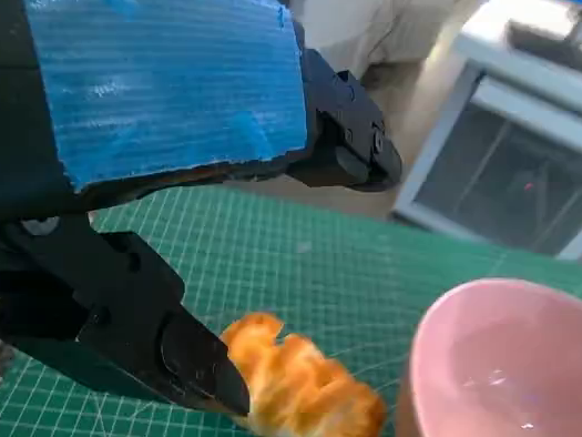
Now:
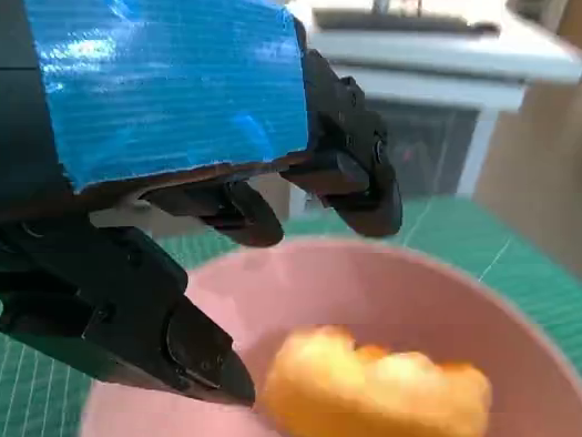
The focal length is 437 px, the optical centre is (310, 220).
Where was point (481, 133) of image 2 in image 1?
out of view
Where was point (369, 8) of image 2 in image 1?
[564, 37]
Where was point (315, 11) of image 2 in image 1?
[511, 24]
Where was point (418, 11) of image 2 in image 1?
out of view
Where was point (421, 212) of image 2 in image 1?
[580, 274]
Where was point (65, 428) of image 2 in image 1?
hidden
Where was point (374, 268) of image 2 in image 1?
out of view
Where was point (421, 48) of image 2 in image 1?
out of view
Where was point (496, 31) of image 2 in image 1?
out of view
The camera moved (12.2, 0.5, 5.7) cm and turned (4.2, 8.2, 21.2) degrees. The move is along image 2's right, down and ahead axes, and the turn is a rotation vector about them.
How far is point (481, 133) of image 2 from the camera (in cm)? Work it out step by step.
Same point in image 1: out of view, so can't triangulate
Depth ≈ 120.2 cm
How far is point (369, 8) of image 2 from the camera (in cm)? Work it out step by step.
Same point in image 1: (564, 37)
Lens distortion: small
With the camera's turn undone = (564, 37) rotated by (-4.2, -8.2, -21.2) degrees = (413, 21)
Parallax in x = 413 - 369 = 44 px
Pixels from centre = 413 - 310 = 103 px
Depth = (focal length × move right - pixels from centre × move ahead) / parallax = (437 × 12.2 - 103 × 5.7) / 44 = (5331.4 - 587.1) / 44 = 4744.3 / 44 = 107.8 cm
